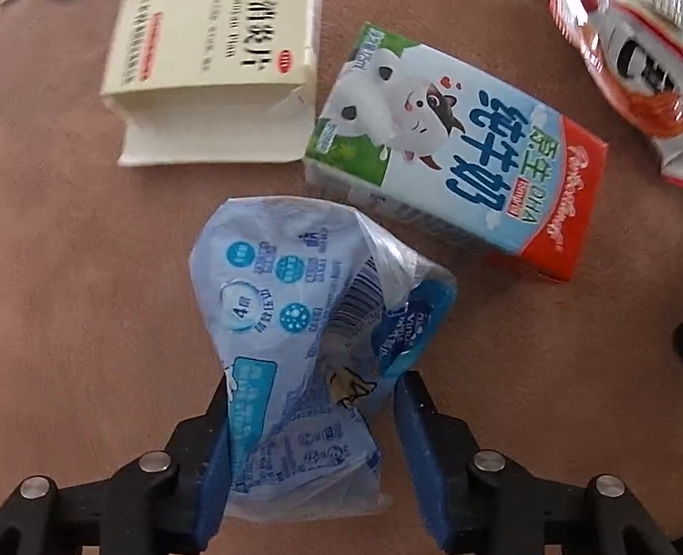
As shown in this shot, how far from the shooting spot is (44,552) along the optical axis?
1.87 inches

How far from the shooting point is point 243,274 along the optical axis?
3.50 inches

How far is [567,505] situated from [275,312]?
75 mm

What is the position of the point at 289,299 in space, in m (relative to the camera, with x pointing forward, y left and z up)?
(0.089, 0.011, -0.005)

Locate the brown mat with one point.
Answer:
[31, 274]

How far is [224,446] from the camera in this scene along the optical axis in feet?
0.28

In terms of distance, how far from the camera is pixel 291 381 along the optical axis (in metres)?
0.09

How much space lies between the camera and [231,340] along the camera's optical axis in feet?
0.29

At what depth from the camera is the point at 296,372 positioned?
0.292 ft

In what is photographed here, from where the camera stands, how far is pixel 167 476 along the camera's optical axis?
0.230 feet

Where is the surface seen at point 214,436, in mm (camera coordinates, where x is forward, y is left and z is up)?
(85, 27, -35)

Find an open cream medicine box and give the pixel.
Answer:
(222, 9)

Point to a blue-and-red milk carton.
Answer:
[458, 152]

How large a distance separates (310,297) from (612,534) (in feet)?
0.26

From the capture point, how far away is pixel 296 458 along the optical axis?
0.10 m

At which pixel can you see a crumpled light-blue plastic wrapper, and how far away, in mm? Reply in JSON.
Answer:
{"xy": [310, 349], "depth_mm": 89}
